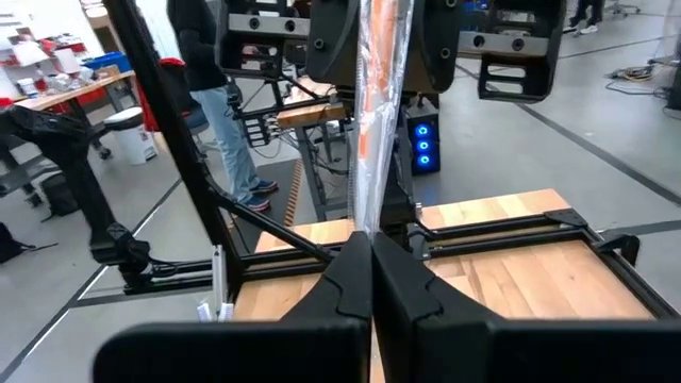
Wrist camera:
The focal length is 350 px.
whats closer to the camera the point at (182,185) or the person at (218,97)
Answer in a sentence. That would be the person at (218,97).
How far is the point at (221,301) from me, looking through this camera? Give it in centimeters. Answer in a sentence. It's roughly 69 centimeters from the lens.
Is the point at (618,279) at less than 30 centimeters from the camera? No
